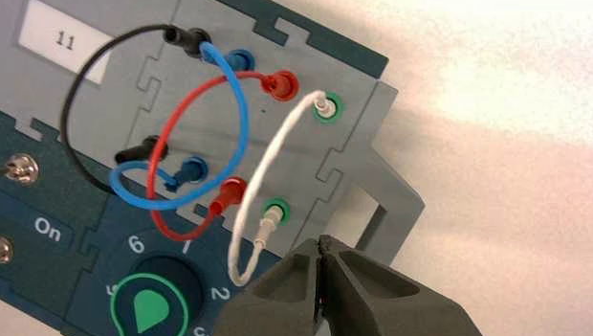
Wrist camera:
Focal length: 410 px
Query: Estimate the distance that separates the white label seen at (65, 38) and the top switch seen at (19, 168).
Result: approximately 7.4cm
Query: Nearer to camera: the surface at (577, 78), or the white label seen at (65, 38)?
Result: the white label seen at (65, 38)
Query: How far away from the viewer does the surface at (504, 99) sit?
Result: approximately 25.1cm
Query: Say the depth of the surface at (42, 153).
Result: approximately 21.2cm
